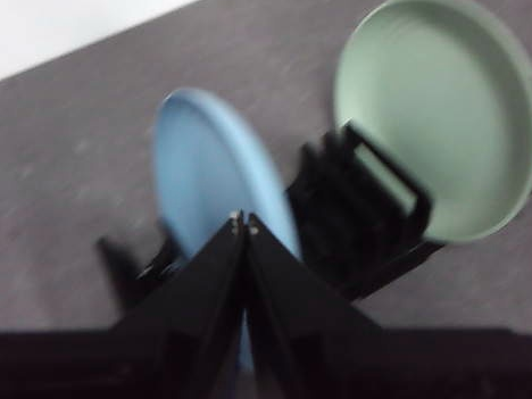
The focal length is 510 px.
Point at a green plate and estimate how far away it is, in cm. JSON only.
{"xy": [437, 110], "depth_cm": 43.9}
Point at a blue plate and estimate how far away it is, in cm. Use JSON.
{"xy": [214, 177], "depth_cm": 40.5}
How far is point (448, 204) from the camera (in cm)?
42.9
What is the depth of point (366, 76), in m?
0.486
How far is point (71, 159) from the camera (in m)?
0.599
